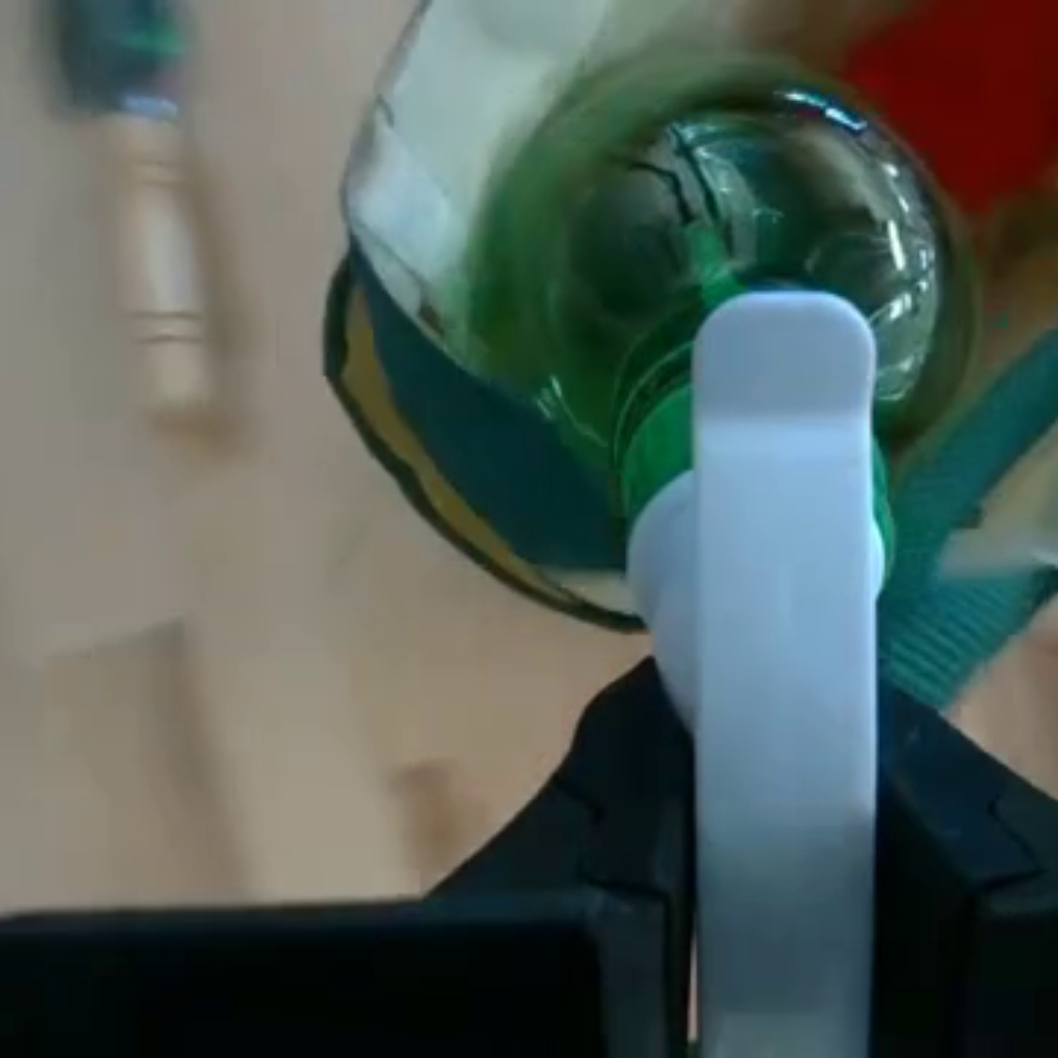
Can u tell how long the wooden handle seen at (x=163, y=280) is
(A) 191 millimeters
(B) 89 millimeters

B

